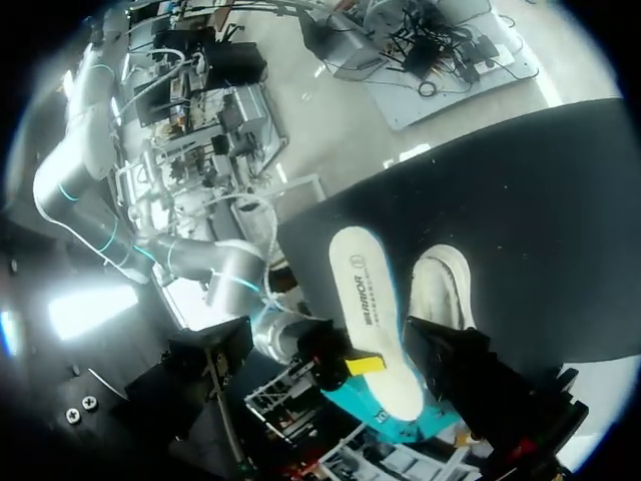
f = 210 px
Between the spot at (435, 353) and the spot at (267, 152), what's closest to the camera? the spot at (435, 353)
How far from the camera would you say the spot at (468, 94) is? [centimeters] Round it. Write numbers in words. fifty-one centimetres
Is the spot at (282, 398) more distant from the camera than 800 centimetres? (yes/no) no
